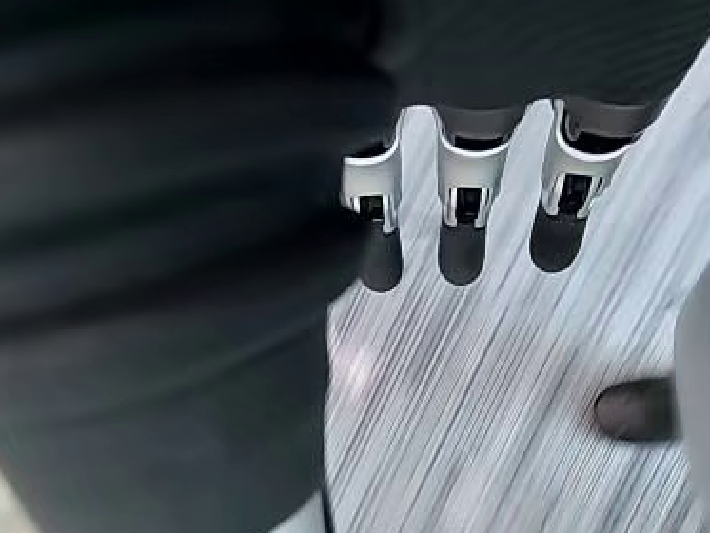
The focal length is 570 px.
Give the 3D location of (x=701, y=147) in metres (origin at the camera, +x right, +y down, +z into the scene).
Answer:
(0.314, -0.108, 0.509)

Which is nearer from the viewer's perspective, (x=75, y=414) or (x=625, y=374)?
(x=75, y=414)

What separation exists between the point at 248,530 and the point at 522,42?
6.7 centimetres

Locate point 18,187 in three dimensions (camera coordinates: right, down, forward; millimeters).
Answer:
(-25, -6, 48)

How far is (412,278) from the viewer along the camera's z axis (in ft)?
2.051

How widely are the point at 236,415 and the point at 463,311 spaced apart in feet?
1.787

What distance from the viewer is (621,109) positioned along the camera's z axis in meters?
0.108

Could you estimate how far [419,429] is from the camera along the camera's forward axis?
1.945 feet

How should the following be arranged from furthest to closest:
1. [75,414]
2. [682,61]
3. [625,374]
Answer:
[625,374], [682,61], [75,414]

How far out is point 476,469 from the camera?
0.558 meters

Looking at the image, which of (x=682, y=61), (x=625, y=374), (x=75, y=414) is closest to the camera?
(x=75, y=414)

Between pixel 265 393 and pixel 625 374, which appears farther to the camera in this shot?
pixel 625 374

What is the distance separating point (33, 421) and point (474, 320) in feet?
1.808

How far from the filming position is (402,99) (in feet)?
0.274

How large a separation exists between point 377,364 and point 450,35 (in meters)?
0.574

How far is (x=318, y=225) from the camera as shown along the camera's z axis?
0.063 m

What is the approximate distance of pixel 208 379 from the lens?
59mm

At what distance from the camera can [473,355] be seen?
57.9cm

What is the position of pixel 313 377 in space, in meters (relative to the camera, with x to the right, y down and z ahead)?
(-0.005, 0.014, 0.070)

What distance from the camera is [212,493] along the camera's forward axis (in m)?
0.062

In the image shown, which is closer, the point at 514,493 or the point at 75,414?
the point at 75,414

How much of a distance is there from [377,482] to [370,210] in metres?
0.519

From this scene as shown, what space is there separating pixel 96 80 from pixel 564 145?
112 mm
